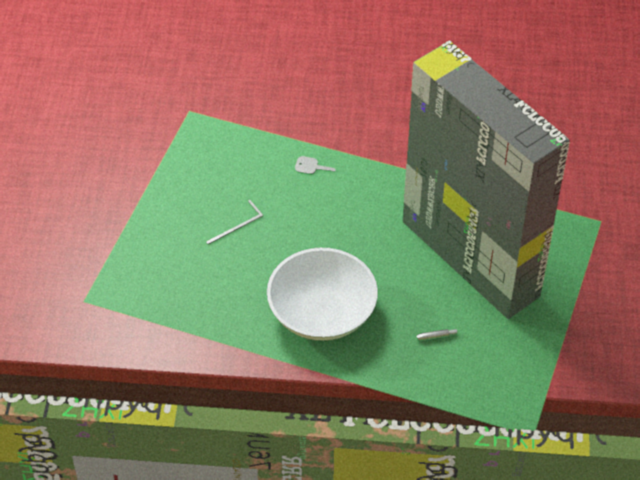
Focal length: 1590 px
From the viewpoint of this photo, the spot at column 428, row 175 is 6.2 feet away.
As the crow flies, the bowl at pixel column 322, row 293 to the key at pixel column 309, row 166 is 0.7 feet.
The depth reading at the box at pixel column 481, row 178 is 5.9 feet.
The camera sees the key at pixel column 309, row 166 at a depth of 6.8 feet.
